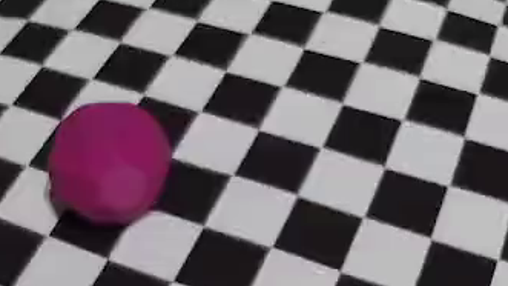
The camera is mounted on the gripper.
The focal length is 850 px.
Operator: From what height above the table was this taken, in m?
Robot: 0.188
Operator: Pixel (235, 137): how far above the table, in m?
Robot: 0.000
